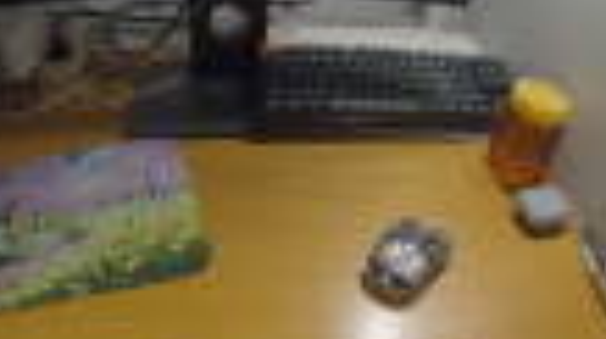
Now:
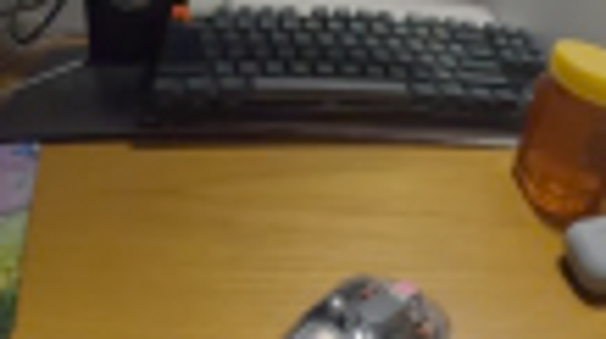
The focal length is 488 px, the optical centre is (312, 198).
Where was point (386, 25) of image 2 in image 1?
[405, 59]
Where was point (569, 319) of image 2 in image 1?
[518, 246]
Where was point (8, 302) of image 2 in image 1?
[203, 244]
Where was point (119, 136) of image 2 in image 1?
[236, 135]
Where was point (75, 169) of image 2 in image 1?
[211, 158]
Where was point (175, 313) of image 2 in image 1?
[307, 242]
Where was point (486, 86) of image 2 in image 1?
[470, 103]
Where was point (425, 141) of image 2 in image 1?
[430, 138]
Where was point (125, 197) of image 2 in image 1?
[254, 176]
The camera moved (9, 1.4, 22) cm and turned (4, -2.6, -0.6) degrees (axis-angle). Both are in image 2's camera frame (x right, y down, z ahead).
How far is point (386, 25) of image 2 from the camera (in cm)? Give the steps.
Match in image 1: (405, 59)
Lens distortion: too large to triangulate
Depth by eye ≈ 42.5 cm
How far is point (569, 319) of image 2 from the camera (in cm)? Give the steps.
Match in image 1: (518, 246)
Lens distortion: too large to triangulate
Depth by eye ≈ 25.9 cm
